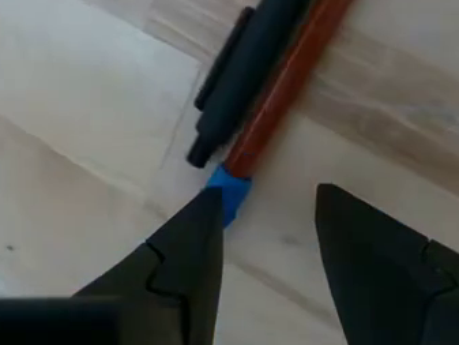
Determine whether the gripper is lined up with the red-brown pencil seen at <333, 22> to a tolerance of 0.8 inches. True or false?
false
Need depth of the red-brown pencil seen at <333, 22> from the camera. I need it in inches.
3.9 inches
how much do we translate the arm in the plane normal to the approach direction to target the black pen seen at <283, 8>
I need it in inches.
right: 0.1 inches, up: 1.8 inches
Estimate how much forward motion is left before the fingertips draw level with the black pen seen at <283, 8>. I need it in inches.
0.2 inches
